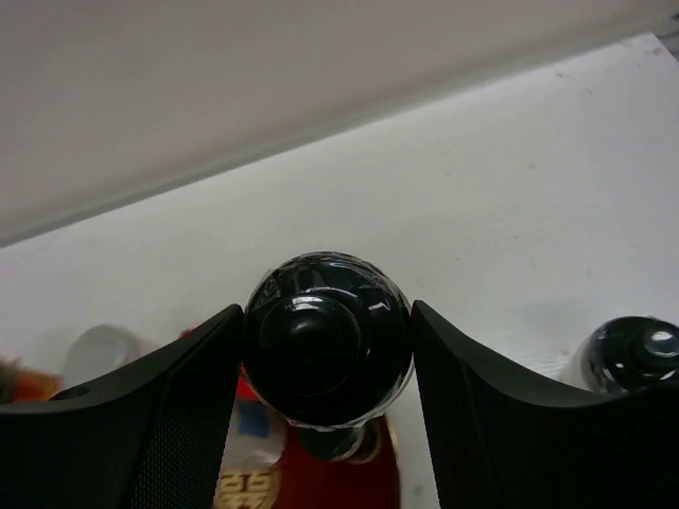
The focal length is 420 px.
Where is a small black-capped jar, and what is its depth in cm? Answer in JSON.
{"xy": [329, 344], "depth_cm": 12.2}
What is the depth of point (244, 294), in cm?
49.2
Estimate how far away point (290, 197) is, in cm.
54.0
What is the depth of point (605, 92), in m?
0.470
